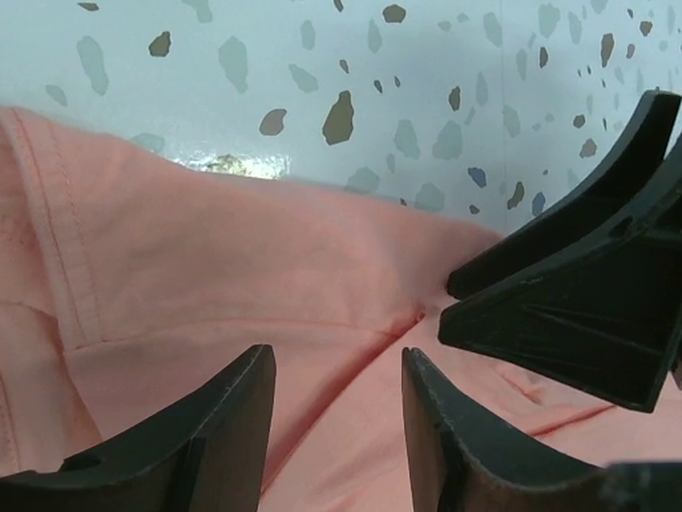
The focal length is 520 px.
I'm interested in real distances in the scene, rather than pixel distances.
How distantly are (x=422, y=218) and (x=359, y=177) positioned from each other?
3.5 centimetres

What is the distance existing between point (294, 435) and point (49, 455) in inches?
3.44

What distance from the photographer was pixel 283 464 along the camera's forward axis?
0.202 metres

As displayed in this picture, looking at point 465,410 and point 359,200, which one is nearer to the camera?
point 465,410

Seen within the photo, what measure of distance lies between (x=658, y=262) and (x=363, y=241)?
0.356 feet

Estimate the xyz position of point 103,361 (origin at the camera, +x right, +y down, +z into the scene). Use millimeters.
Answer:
(-77, 34, 170)

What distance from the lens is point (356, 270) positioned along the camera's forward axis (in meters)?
0.216

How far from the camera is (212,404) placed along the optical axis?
98 millimetres

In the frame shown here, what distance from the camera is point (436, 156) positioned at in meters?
0.260

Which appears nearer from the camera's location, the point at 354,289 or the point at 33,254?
the point at 33,254

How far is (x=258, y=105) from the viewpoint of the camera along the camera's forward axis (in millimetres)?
205

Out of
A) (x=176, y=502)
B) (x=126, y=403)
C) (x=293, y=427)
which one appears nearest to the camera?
(x=176, y=502)

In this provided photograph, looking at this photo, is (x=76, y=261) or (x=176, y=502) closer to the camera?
(x=176, y=502)

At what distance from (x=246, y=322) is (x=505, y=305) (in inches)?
3.85

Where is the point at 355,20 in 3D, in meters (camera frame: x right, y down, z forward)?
(0.007, -0.103, 0.229)

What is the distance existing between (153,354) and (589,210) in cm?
17.9

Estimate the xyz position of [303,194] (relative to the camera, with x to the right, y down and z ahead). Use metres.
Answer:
(-0.014, -0.024, 0.205)

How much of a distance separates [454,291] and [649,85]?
265mm

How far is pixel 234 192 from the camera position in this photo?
0.596 ft

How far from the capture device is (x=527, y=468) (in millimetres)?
65

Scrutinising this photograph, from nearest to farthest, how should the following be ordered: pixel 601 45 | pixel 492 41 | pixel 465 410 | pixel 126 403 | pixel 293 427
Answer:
pixel 465 410
pixel 126 403
pixel 293 427
pixel 492 41
pixel 601 45

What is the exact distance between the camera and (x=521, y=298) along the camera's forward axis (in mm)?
190

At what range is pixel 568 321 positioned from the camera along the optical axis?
7.34 inches
